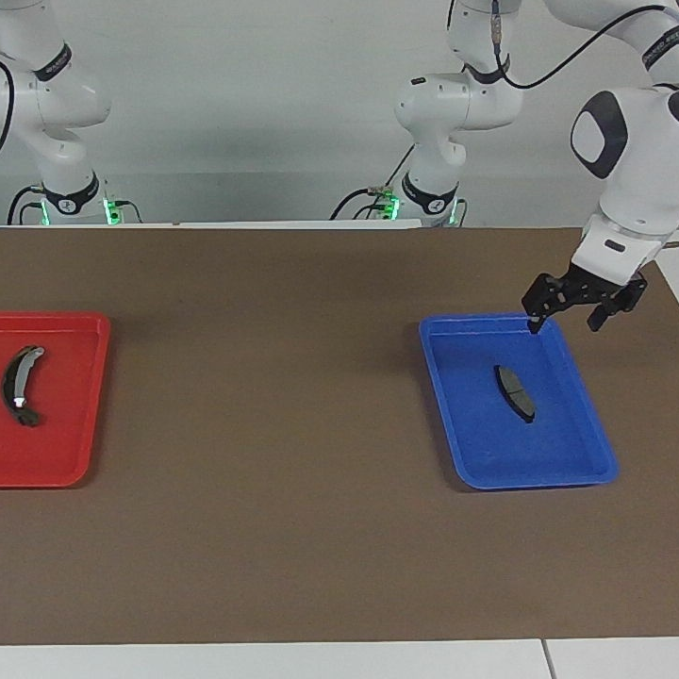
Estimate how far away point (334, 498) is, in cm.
90.5
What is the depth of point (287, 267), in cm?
119.0
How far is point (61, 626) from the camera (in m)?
0.791
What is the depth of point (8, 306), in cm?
111.0
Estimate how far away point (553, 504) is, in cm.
90.4
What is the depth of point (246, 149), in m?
1.827
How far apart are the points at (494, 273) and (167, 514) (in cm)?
79.7
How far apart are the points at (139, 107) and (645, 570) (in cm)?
160.0
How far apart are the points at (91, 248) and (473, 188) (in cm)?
138.4
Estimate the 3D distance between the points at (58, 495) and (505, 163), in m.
1.719
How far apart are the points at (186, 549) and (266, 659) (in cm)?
18.5
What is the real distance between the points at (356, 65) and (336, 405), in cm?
107.8
